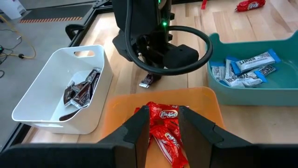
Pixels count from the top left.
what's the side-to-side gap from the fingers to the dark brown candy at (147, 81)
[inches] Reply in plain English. The left/right gap between the gripper fingers and the dark brown candy at (147, 81) measures 0.8in to the left.
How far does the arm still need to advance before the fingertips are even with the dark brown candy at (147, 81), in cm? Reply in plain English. Along where the gripper points, the separation between its tips and the dark brown candy at (147, 81) is 24.0cm.
